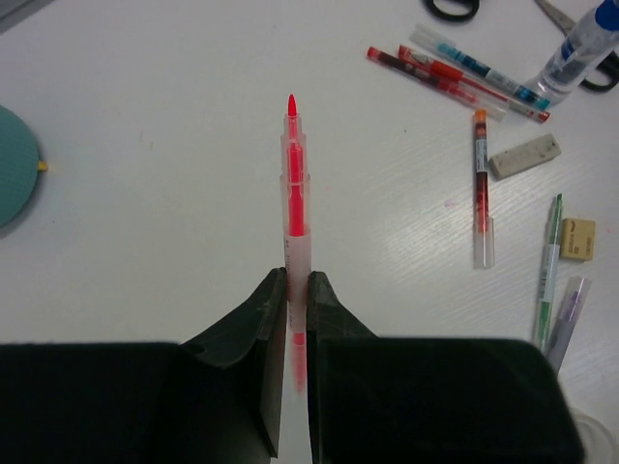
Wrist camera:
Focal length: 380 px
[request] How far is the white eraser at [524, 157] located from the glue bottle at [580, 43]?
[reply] About 3.4 inches.
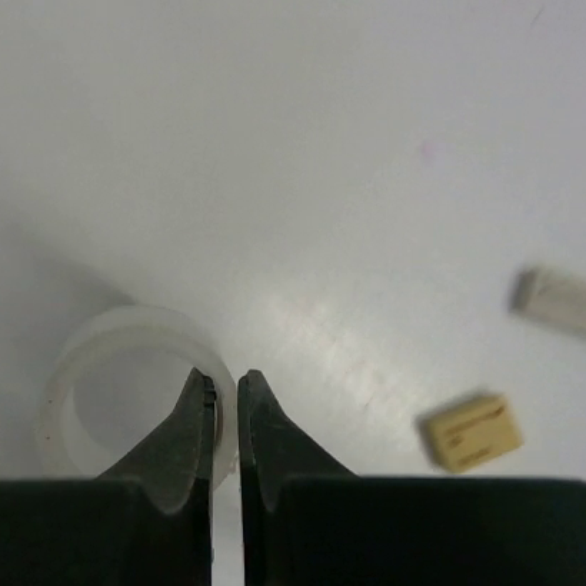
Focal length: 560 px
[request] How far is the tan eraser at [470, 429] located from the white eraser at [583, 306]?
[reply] About 2.7 inches.
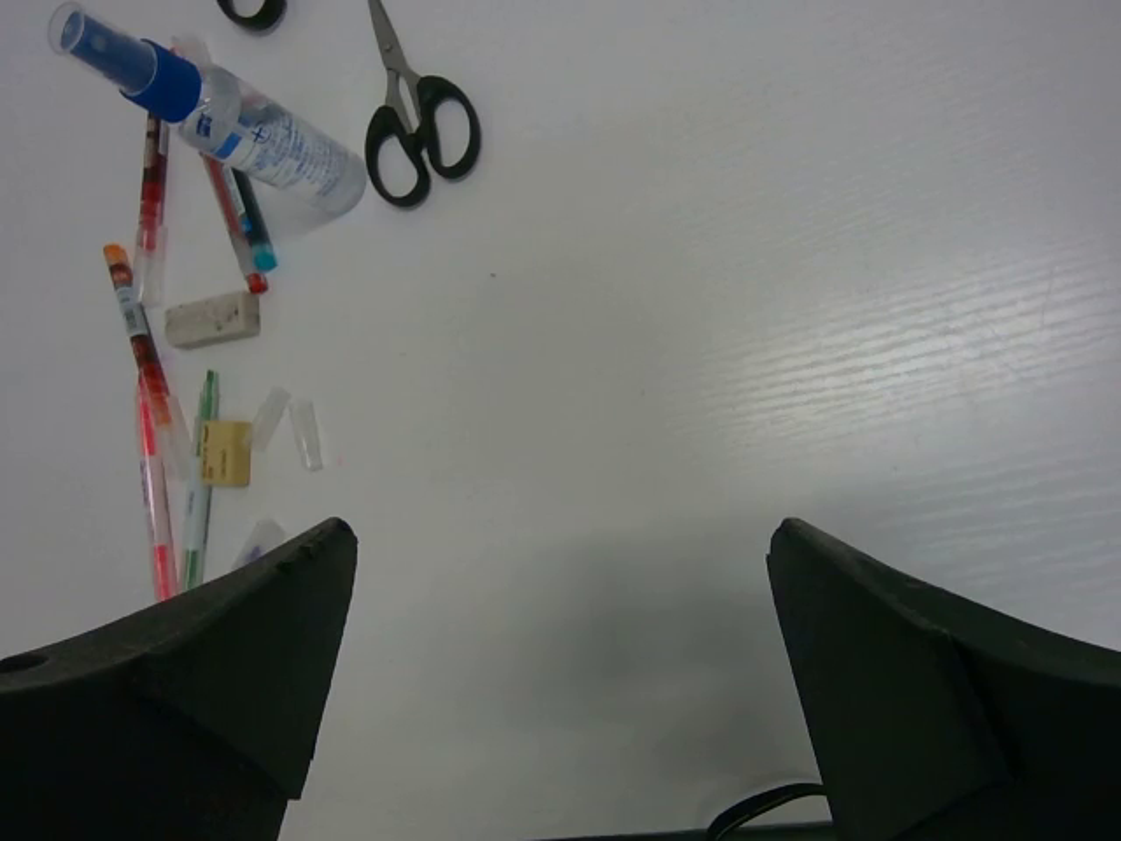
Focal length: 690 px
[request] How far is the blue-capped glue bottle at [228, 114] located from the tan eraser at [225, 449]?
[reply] About 6.2 inches.
